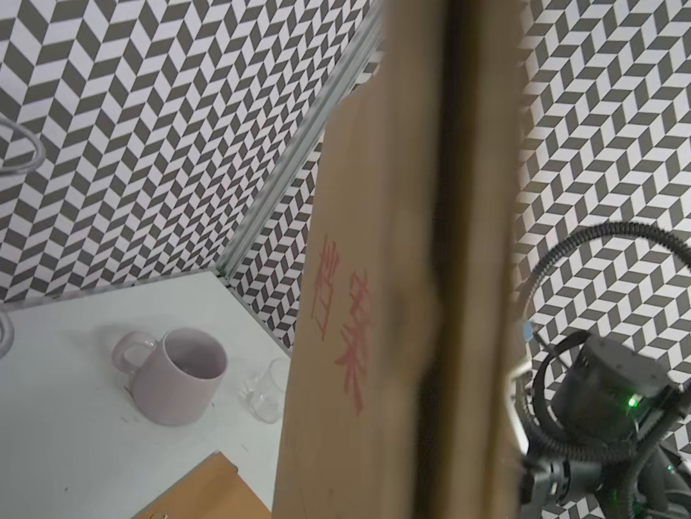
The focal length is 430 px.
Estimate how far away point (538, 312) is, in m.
0.722
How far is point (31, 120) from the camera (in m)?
0.432
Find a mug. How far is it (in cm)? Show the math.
Pixel: (172, 384)
Opposite edges: (129, 380), (224, 373)
Apparent size = √((224 − 129)² + (380 − 373)²) = 95 px
Physical size ≈ 12.1 cm
Depth = focal length × physical size ÷ apparent size = 430 × 12.1 ÷ 95 = 54.8 cm
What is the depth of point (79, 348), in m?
0.569
